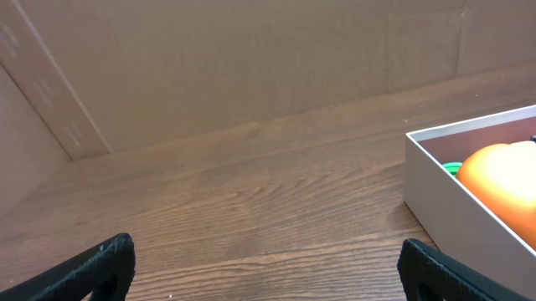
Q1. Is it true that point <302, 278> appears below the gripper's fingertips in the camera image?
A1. Yes.

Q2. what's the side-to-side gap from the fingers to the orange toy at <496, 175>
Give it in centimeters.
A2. Approximately 17.9 centimeters right.

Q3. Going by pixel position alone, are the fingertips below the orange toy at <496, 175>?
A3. Yes.

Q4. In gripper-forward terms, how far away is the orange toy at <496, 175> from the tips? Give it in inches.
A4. I'd say 4.4 inches.

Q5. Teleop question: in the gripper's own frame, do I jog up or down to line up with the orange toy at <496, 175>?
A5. Shift down.

